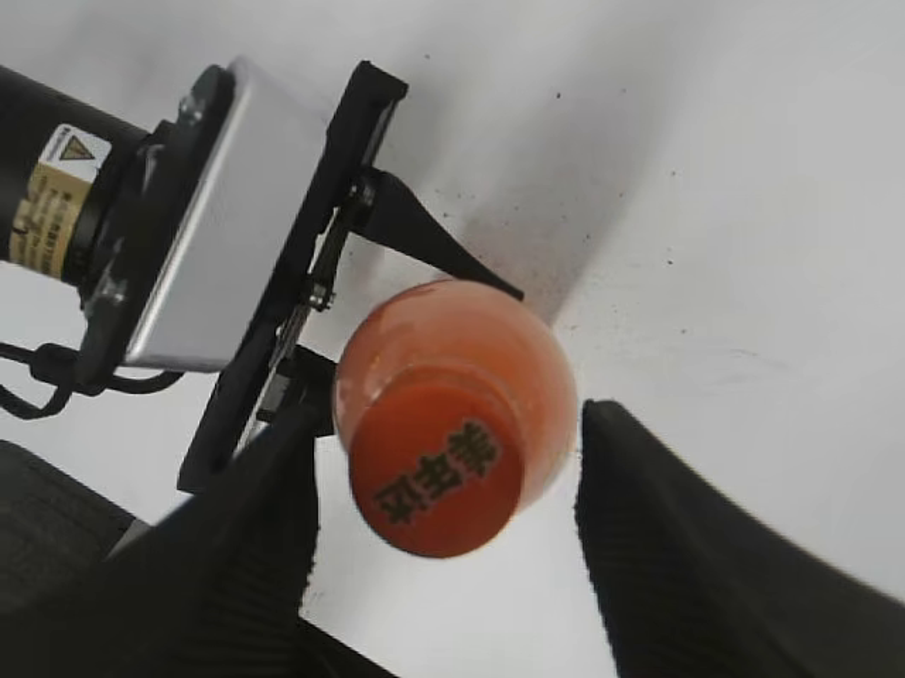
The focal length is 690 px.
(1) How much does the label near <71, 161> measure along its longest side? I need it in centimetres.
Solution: Around 4 centimetres long.
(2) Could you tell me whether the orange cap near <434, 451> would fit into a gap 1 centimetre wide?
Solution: no
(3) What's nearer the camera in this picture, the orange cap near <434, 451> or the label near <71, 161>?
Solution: The orange cap is nearer.
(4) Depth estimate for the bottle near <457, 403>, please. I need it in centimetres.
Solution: About 11 centimetres.
